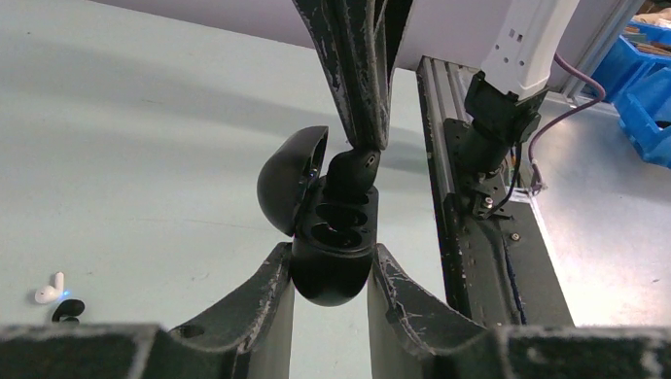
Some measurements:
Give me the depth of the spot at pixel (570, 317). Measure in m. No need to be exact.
0.44
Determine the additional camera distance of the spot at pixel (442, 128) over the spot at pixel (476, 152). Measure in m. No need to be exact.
0.10
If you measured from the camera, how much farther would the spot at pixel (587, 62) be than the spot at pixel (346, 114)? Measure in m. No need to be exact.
0.66
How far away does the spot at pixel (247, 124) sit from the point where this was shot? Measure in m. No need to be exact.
0.57
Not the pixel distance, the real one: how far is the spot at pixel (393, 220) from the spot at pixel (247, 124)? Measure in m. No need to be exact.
0.24
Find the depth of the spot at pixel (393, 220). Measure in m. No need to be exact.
0.50
